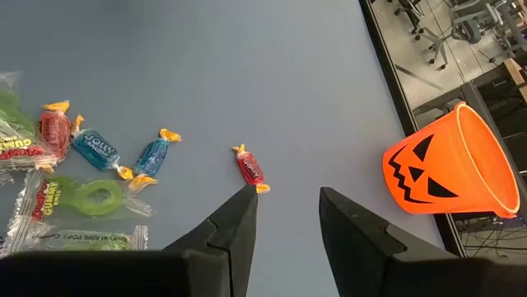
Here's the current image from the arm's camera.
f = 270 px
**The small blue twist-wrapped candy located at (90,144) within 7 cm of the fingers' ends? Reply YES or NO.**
NO

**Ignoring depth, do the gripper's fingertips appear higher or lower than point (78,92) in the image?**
lower

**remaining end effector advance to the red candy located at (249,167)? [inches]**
about 5.3 in

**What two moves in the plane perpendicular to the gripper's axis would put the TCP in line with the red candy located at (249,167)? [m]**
left: 0.025 m; down: 0.049 m

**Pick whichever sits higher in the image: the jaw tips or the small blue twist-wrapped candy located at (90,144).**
the small blue twist-wrapped candy located at (90,144)

